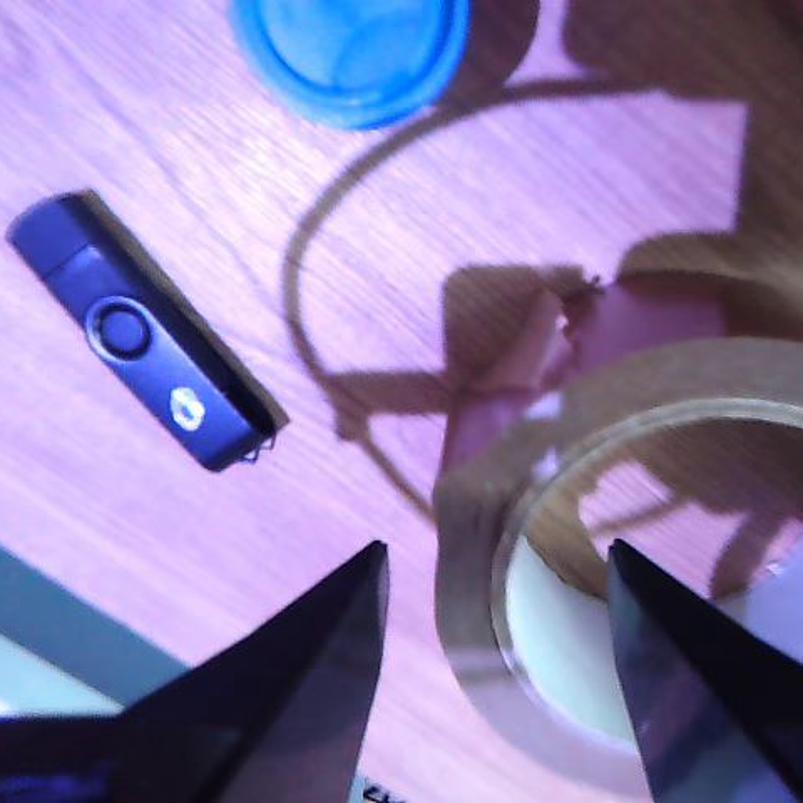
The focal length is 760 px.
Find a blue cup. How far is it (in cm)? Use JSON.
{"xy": [353, 62], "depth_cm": 11.8}
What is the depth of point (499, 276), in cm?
17.2
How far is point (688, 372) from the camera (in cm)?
12.7
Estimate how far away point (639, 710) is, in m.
0.112
